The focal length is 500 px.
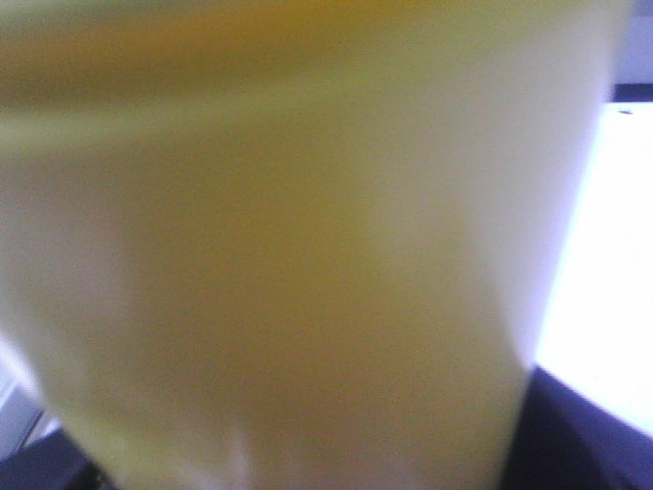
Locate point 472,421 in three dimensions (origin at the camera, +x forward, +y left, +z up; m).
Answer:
(0.076, -0.023, -0.028)

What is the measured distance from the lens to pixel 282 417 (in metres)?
0.060

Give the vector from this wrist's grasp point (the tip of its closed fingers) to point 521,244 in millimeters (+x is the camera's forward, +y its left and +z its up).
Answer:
(35, -57, 29)

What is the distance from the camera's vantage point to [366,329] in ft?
0.246

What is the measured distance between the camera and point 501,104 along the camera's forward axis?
11.2cm

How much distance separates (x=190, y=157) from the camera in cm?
9.3

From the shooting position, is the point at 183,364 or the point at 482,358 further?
the point at 482,358

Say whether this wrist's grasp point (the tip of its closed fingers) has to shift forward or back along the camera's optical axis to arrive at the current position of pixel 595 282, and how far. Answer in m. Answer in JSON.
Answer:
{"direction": "forward", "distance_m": 0.075}

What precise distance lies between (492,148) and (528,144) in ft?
0.063

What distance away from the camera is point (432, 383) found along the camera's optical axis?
3.49 inches

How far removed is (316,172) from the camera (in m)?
0.089

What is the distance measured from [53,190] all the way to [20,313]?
2.3 cm

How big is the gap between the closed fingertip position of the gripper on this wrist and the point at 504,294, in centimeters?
7.0

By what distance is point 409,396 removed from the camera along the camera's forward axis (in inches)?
3.39

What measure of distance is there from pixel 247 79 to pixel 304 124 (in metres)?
0.017

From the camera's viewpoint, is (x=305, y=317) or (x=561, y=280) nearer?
(x=305, y=317)

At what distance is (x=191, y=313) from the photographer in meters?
0.073

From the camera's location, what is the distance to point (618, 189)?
232mm

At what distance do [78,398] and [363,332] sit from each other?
40 millimetres

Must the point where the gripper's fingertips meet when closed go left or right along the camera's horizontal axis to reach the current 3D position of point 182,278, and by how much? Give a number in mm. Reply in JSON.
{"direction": "left", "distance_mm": 24}

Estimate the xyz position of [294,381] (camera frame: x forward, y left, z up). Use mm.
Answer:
(63, 4, -19)

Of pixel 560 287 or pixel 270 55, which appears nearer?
pixel 270 55

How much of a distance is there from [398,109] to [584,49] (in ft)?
0.321

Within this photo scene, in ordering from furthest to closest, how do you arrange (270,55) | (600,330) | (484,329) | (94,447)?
(600,330), (484,329), (270,55), (94,447)

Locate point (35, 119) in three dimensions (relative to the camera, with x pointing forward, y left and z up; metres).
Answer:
(0.103, 0.059, 0.023)

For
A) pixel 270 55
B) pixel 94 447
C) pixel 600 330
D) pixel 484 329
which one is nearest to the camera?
pixel 94 447
